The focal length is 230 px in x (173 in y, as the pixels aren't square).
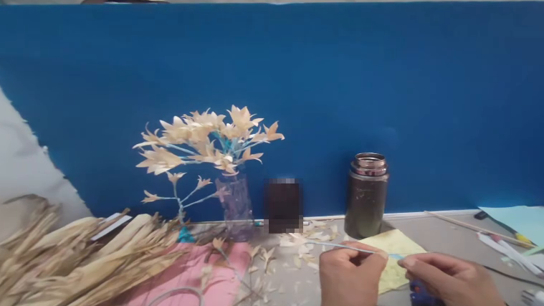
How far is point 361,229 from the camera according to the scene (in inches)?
18.40

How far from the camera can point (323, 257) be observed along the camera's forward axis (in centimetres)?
26.7

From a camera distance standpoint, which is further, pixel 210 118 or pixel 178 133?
pixel 210 118

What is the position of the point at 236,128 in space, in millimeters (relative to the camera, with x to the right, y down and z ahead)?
(-53, -50, 368)

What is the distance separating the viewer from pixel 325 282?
246mm

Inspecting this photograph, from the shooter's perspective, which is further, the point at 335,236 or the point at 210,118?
the point at 335,236

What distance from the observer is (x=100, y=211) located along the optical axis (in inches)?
24.09

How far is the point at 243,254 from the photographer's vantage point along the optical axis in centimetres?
47.1

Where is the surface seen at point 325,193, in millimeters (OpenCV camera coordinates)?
(150, 150, 610)

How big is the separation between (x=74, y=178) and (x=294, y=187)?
1.603 feet

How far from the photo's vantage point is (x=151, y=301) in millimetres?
395

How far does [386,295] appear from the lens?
34.3 cm

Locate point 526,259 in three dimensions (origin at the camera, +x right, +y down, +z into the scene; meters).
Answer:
(0.487, 0.275, 0.363)

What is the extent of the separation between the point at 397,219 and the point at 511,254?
0.222 metres

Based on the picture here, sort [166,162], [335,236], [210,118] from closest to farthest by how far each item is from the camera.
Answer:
1. [166,162]
2. [210,118]
3. [335,236]

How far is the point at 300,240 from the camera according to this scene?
0.258m

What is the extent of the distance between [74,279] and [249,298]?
259 mm

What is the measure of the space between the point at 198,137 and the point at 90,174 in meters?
0.371

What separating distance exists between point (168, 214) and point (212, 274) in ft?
0.878

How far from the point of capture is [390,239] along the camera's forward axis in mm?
453

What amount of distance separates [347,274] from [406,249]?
0.894ft

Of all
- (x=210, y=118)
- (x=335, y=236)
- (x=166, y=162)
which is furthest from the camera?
(x=335, y=236)
